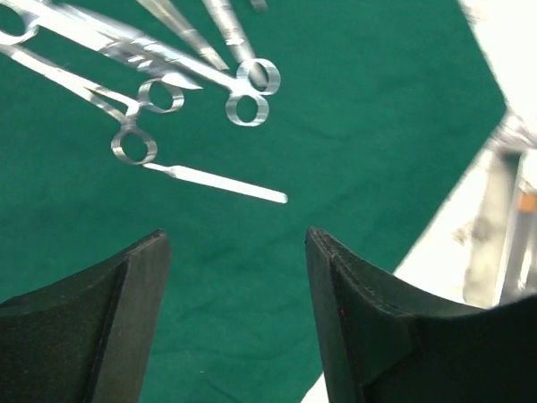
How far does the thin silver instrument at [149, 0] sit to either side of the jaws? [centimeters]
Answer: 6.4 cm to the left
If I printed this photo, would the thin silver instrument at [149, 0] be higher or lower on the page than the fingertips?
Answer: higher
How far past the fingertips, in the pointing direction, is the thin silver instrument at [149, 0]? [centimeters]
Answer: ~17.8 cm
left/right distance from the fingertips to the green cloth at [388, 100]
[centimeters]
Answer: 14.6 cm to the right
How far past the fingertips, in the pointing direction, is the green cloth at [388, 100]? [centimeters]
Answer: ~21.6 cm
